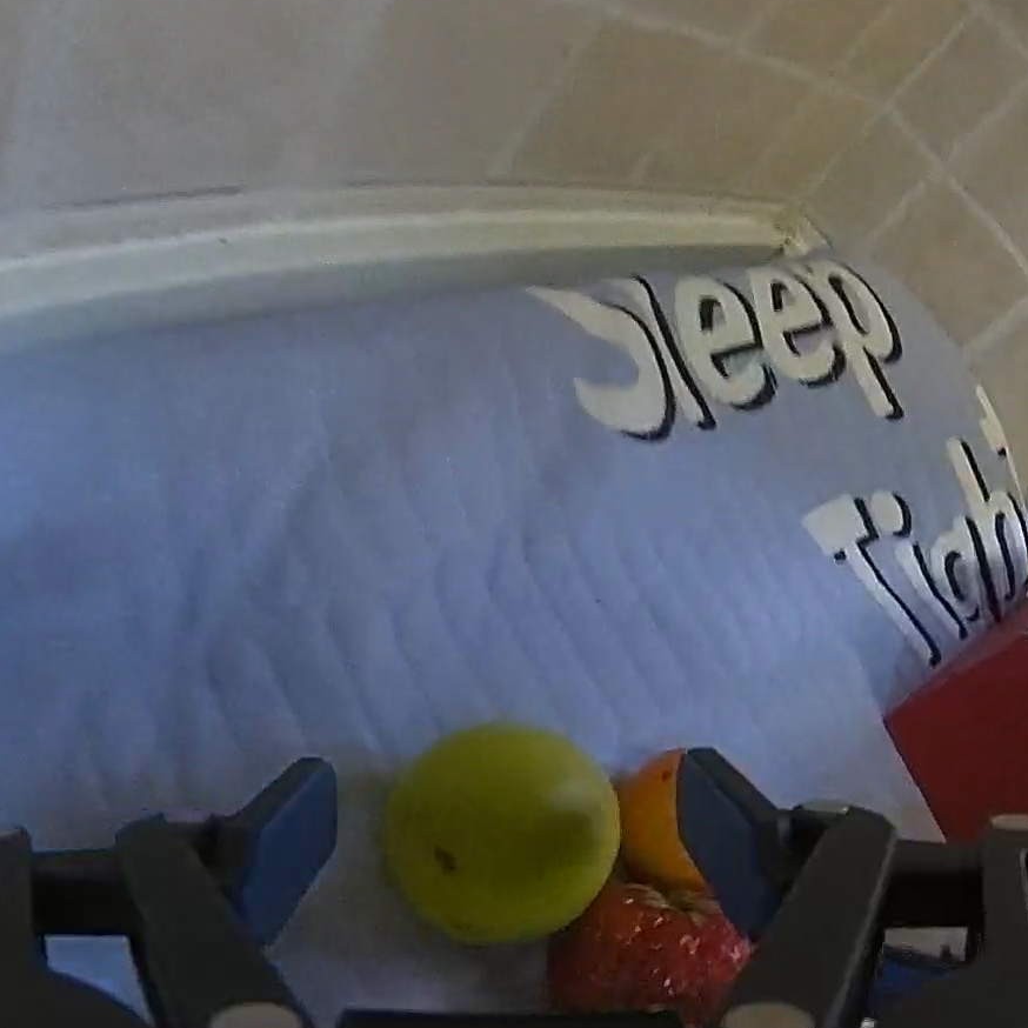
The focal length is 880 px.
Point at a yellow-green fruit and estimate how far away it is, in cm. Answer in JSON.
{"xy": [504, 818], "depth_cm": 15.8}
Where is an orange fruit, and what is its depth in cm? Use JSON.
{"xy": [654, 849], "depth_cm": 19.0}
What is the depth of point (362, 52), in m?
0.19
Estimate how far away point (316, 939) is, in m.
0.16
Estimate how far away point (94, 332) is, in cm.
19.1
